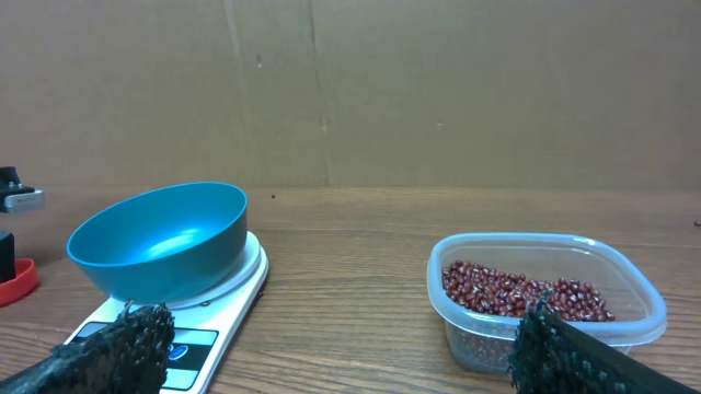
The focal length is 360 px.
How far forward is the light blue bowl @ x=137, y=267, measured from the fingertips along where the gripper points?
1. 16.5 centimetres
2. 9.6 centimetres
1. 16.5 centimetres
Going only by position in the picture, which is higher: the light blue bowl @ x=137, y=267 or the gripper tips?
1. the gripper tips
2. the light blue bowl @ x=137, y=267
2. the light blue bowl @ x=137, y=267
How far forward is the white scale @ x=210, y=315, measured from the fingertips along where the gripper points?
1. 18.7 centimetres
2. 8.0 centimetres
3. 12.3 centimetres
1. 18.7 centimetres
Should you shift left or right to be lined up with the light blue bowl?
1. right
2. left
2. left
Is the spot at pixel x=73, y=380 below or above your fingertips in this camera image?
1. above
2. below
2. below
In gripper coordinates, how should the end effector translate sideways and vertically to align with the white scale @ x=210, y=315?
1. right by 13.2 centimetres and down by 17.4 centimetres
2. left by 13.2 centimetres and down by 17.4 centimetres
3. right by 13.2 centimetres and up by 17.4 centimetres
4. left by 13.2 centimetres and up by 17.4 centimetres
2. left by 13.2 centimetres and down by 17.4 centimetres
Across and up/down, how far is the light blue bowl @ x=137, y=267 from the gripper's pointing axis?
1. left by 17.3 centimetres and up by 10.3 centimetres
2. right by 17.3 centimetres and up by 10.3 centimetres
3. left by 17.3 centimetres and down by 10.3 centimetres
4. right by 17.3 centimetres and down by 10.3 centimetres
3. left by 17.3 centimetres and down by 10.3 centimetres
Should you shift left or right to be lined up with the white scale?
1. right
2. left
2. left
